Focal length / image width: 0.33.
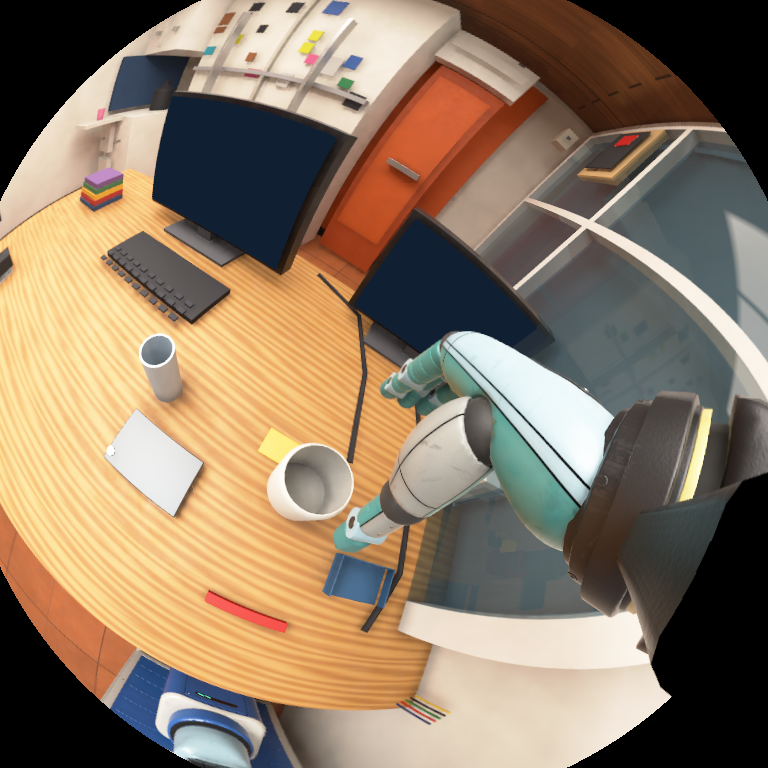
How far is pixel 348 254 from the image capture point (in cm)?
220.6

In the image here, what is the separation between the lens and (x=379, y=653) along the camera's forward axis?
326mm

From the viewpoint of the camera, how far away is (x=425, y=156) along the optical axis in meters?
1.396

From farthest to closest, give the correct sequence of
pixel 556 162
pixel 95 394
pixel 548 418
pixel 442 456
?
pixel 556 162 → pixel 95 394 → pixel 442 456 → pixel 548 418

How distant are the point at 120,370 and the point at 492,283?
34.45 inches

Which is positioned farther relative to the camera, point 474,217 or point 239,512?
point 474,217

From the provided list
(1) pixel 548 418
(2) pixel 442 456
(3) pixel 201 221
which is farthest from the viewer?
(3) pixel 201 221

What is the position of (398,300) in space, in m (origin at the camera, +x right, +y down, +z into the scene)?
(0.039, -0.226, 0.668)

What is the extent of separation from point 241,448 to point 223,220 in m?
0.622

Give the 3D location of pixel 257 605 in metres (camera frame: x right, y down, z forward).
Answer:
(-0.222, 0.389, 0.291)

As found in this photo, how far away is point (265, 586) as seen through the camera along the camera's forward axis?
320 millimetres

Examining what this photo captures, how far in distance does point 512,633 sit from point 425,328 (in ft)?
2.384

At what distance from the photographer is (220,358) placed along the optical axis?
48.9 cm

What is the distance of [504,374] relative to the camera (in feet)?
0.274

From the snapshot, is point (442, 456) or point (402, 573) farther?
point (402, 573)

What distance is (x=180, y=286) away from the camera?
478mm

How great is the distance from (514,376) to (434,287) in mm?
592

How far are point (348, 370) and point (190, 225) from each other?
2.518ft

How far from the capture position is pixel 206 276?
53.6cm

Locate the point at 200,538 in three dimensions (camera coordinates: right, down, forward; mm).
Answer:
(-316, 266, 305)

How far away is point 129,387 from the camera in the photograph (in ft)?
1.098

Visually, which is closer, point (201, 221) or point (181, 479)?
point (181, 479)

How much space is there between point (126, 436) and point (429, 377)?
519mm
